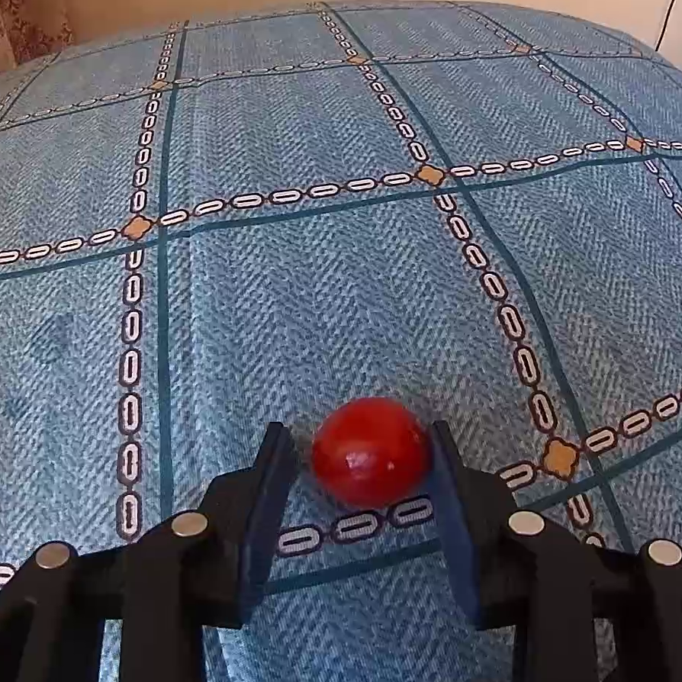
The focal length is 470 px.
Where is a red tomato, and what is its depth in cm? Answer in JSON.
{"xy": [368, 450], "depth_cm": 10.8}
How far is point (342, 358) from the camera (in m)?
0.146
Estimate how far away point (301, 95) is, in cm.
23.6
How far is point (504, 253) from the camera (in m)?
0.173
